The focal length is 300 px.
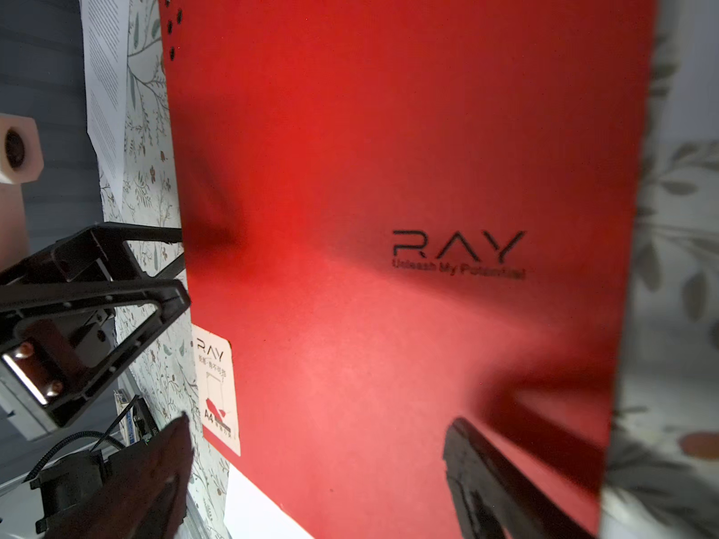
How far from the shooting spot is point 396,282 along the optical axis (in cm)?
11.9

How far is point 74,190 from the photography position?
1.583 feet

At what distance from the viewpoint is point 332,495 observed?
161 mm

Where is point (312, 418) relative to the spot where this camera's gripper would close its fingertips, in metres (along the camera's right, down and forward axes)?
(-0.012, 0.024, 0.063)

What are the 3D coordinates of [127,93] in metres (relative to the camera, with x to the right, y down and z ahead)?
(-0.260, -0.185, 0.305)

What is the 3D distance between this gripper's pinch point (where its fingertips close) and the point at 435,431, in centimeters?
4.6

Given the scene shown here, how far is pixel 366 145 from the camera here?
11.1cm

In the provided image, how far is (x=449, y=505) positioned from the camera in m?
0.117

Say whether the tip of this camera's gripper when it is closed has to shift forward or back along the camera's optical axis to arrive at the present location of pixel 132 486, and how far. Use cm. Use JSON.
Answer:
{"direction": "back", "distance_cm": 3.4}

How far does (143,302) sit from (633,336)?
0.577 feet

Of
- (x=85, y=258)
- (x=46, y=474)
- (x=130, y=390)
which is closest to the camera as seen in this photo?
(x=85, y=258)

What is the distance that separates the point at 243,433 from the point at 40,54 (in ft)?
2.024

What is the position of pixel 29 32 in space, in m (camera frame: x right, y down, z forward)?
(-0.492, -0.333, 0.384)

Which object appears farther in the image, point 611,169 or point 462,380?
point 462,380

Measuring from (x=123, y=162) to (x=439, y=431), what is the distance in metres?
0.451

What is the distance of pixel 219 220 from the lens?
0.175 metres

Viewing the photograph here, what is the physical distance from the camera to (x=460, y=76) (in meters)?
0.090

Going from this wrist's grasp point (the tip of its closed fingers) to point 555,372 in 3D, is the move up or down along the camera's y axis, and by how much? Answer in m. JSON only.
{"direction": "up", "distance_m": 0.021}

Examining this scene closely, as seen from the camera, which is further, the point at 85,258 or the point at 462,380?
the point at 85,258

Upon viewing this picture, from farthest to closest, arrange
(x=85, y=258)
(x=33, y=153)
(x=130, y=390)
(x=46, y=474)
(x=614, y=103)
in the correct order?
(x=130, y=390) > (x=46, y=474) > (x=85, y=258) > (x=33, y=153) > (x=614, y=103)

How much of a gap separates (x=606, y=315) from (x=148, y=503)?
0.397 feet

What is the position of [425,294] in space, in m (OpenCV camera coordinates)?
(0.023, 0.009, 0.114)

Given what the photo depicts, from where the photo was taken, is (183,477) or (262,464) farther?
(262,464)

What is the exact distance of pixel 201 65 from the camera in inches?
6.34

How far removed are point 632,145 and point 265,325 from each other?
15.6 cm

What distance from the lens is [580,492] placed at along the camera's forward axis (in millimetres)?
98

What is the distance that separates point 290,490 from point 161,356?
0.940 feet
